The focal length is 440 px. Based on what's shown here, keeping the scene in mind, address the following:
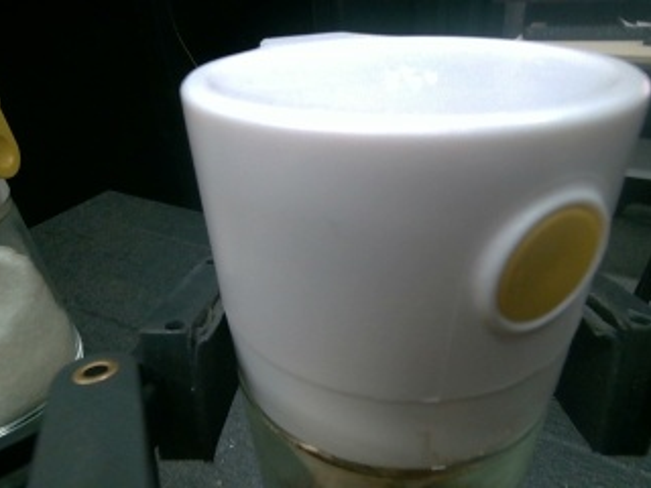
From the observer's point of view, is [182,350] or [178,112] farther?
[178,112]

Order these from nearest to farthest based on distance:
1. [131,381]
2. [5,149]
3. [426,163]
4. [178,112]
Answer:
[426,163], [131,381], [5,149], [178,112]

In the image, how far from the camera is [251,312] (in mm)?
61

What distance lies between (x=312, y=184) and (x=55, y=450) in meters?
0.044

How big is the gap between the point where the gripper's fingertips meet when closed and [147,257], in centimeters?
24.8

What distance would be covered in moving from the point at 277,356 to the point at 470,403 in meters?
0.028

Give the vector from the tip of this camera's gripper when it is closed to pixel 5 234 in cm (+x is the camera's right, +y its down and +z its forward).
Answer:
(-13.7, -1.0, 6.3)

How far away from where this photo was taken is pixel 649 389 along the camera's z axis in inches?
2.71

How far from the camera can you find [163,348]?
2.70 inches

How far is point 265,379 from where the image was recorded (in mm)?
67

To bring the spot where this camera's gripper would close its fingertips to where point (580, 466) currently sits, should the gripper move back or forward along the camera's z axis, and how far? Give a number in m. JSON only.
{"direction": "forward", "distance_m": 0.058}

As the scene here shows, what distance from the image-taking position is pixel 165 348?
68 millimetres

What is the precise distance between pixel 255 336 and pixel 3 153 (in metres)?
0.142

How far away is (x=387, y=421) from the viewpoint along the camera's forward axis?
0.061m

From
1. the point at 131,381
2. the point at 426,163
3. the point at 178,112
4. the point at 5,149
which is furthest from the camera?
the point at 178,112

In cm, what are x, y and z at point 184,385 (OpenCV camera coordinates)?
(-2.2, 2.2, 7.0)

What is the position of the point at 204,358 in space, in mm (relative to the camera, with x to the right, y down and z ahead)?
(-19, 18, 71)

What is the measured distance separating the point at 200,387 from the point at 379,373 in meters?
0.030

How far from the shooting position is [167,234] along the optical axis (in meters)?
0.340

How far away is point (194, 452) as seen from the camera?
7.4cm

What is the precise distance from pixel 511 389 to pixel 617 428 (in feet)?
0.087

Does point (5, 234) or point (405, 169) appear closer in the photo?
point (405, 169)

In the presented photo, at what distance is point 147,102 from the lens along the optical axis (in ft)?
4.081

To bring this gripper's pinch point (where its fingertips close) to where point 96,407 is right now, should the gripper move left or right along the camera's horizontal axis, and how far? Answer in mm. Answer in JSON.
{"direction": "left", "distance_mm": 44}

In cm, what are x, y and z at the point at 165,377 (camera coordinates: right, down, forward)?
(-2.5, 2.1, 7.0)

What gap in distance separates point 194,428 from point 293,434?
0.053ft
